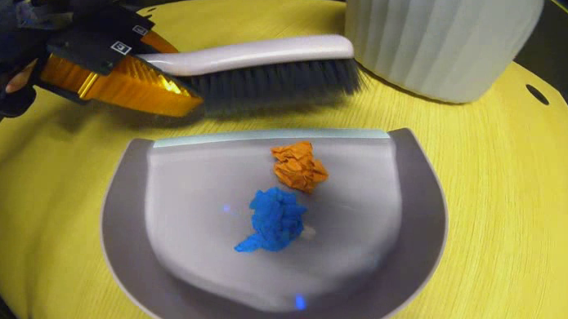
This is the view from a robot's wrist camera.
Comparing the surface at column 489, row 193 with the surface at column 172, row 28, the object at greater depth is the surface at column 172, row 28.
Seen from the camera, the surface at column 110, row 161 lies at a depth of 228 mm.
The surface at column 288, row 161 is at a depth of 189 mm.
